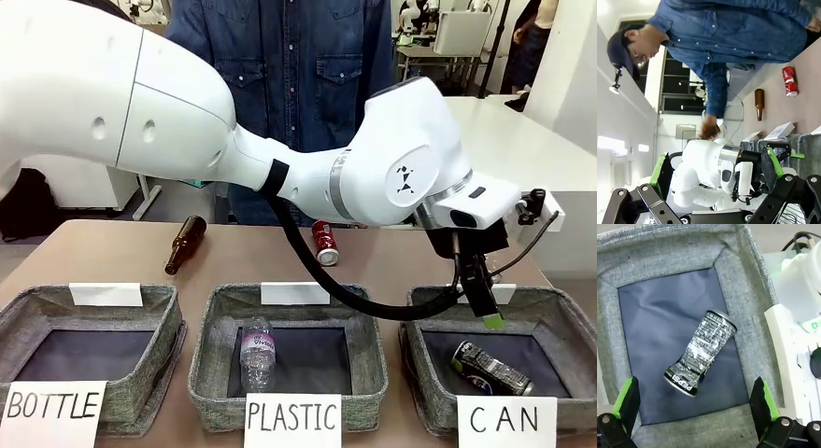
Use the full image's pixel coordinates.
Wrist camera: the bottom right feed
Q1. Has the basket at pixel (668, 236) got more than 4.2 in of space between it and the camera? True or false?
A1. True

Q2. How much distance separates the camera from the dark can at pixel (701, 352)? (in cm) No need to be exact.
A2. About 26 cm

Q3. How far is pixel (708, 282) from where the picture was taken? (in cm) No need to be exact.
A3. About 32 cm

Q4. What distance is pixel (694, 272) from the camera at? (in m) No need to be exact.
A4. About 0.32 m

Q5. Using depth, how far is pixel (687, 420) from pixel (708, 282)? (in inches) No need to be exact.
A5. About 8 in

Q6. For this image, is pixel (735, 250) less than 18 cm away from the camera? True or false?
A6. False

